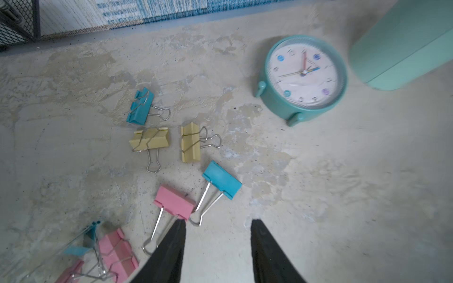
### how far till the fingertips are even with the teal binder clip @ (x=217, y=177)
10.4 cm more.

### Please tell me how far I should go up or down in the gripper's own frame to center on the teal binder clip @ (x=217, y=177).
Move the gripper 5.2 cm down.

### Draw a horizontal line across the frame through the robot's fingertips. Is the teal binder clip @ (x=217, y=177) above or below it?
The teal binder clip @ (x=217, y=177) appears above the robot's fingertips in the frame.

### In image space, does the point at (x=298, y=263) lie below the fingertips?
Yes.

